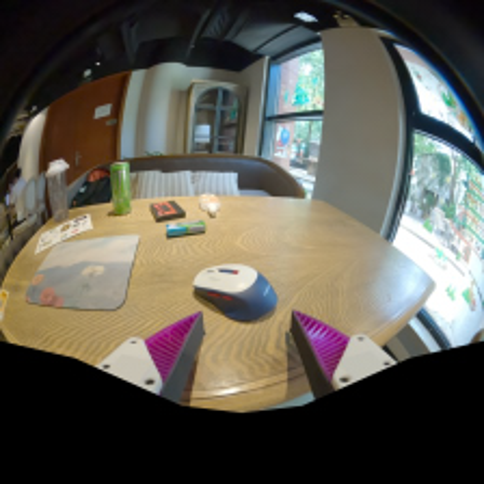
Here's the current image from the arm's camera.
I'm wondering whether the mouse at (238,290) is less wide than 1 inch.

No

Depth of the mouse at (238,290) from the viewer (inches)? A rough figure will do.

8

